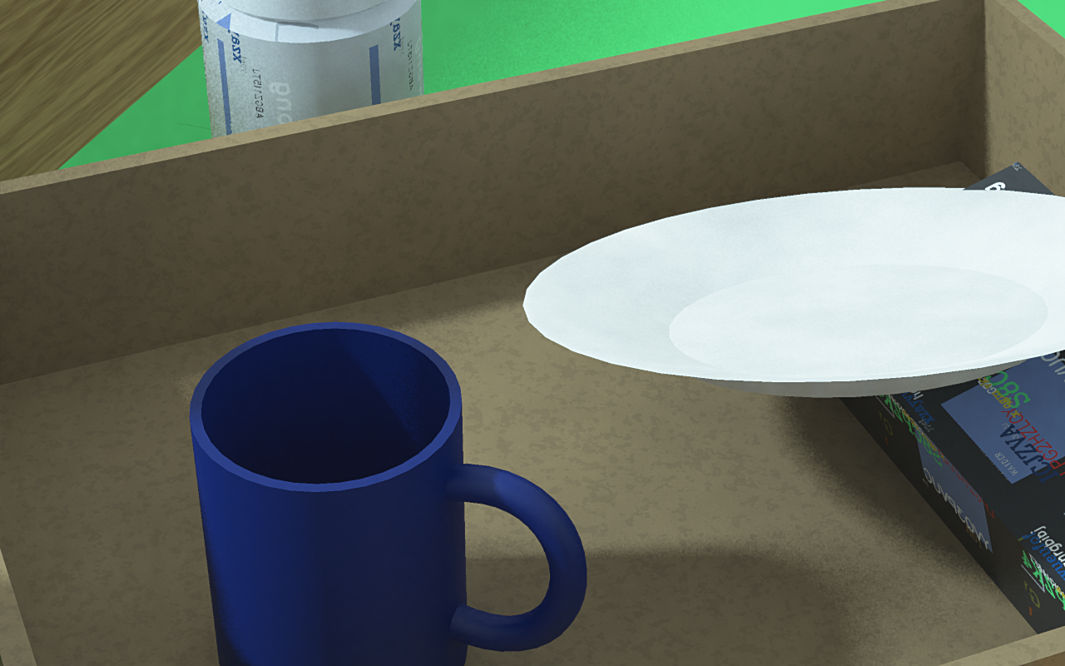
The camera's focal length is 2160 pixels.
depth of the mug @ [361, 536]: 543 mm
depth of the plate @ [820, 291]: 657 mm
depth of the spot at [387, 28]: 740 mm
